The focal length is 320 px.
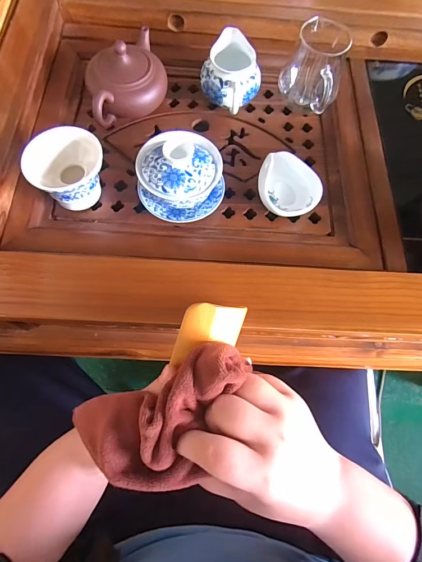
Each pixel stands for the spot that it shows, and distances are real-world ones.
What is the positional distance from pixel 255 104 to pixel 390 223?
10.10 inches

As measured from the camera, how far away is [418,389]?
1.068 metres

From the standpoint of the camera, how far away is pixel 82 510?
283mm

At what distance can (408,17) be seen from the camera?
19.38 inches

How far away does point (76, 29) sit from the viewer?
48.7 centimetres

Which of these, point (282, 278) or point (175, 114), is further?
point (175, 114)

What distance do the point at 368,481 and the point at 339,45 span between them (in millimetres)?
477

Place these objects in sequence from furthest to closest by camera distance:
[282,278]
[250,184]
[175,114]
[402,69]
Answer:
[402,69]
[175,114]
[250,184]
[282,278]

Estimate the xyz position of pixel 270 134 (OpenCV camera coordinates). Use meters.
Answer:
(0.084, -0.205, 0.450)

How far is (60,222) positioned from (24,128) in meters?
0.130

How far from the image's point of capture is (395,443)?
1031 millimetres

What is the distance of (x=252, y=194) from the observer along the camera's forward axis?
414 mm

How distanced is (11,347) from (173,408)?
34.2 centimetres

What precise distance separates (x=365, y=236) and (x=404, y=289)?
9.0cm

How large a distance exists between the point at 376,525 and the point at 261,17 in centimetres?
64.6

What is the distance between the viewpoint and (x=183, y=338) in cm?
26.5

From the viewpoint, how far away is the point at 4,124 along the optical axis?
38.6 centimetres

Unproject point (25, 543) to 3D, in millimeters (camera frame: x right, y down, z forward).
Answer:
(-149, 211, 258)

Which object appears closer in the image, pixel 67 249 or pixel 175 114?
pixel 67 249

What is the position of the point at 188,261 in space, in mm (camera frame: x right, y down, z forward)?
(-25, -22, 357)

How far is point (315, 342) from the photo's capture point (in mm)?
439

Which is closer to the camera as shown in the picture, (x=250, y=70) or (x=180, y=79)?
(x=250, y=70)

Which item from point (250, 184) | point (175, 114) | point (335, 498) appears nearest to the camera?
point (335, 498)
